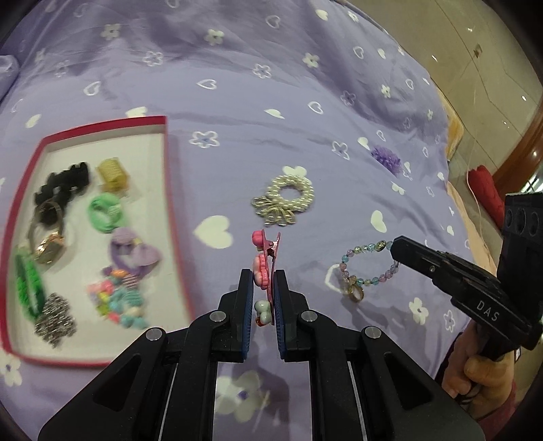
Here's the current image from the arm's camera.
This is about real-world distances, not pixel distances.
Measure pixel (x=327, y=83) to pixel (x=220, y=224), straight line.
approx. 19 in
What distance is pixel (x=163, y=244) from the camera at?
approx. 7 in
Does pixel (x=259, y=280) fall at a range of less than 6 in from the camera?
yep
